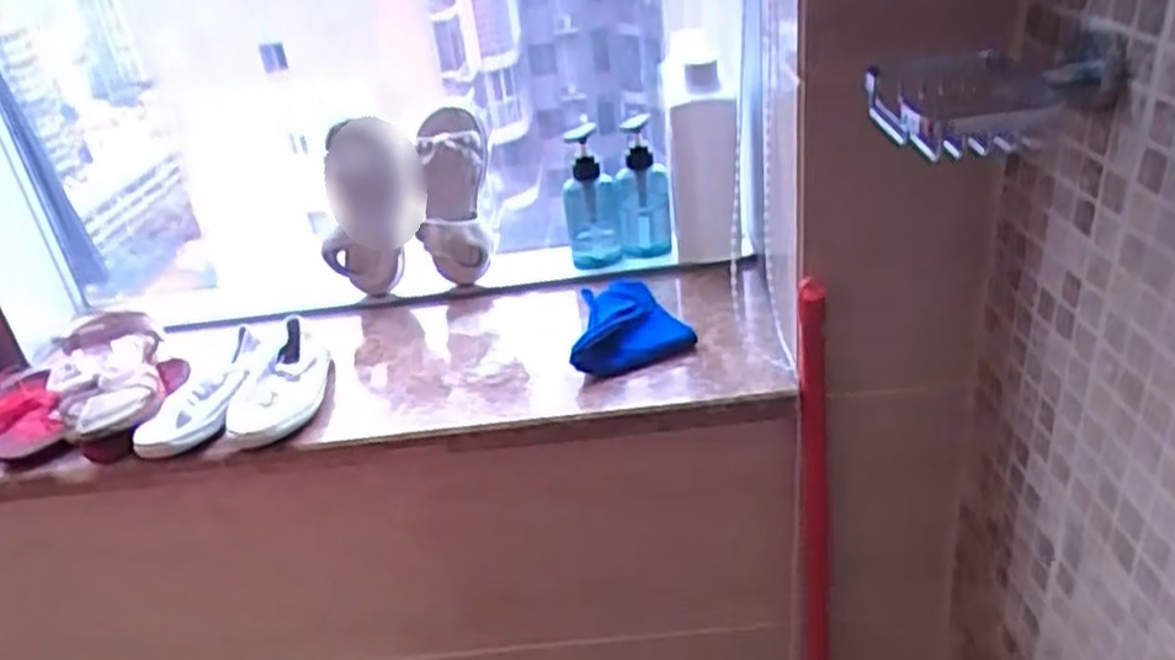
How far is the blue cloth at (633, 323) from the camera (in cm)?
86.8
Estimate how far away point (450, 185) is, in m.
0.882
